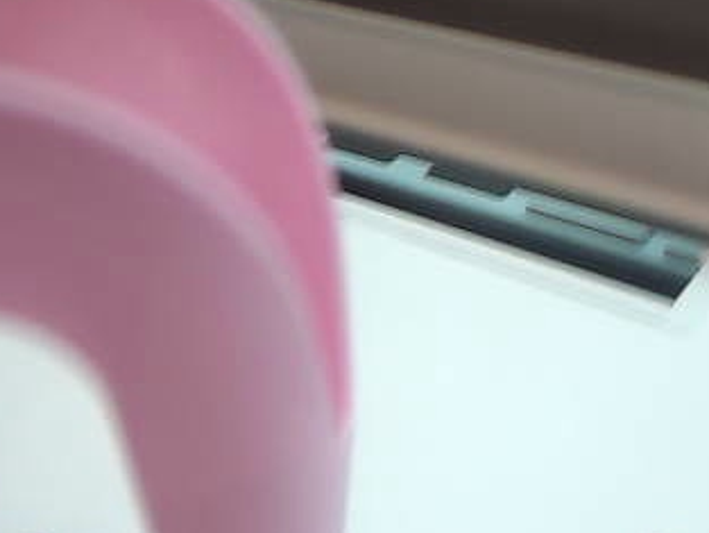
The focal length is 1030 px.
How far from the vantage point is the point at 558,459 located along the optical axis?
35.6 centimetres

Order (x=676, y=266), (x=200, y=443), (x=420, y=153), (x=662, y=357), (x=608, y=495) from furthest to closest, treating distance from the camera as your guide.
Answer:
(x=420, y=153) → (x=676, y=266) → (x=662, y=357) → (x=608, y=495) → (x=200, y=443)

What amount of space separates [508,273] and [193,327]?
336 mm

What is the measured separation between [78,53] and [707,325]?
0.32m

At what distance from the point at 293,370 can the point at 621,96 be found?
1.337 feet

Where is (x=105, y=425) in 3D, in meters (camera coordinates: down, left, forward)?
(0.057, 0.089, 0.390)

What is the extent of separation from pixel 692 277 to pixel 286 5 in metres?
0.31

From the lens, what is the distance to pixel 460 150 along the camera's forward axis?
1.838 feet

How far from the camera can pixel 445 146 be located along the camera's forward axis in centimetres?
56.7

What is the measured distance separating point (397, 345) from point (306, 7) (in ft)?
0.90

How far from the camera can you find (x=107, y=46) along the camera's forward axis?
0.15 m

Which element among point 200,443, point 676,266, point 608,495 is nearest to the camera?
point 200,443

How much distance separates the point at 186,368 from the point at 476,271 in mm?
333

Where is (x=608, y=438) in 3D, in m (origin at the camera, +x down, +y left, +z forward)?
(0.061, -0.089, 0.363)

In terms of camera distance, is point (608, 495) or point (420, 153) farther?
point (420, 153)

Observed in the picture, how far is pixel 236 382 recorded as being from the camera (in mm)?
135

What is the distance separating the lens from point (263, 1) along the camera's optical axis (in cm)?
63.4

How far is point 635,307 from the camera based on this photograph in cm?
42.6

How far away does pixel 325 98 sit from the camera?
0.63m

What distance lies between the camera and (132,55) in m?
0.15

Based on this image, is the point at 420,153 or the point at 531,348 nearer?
the point at 531,348

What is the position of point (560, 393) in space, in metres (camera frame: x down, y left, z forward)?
(0.047, -0.077, 0.384)

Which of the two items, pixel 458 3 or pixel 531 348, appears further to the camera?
pixel 458 3
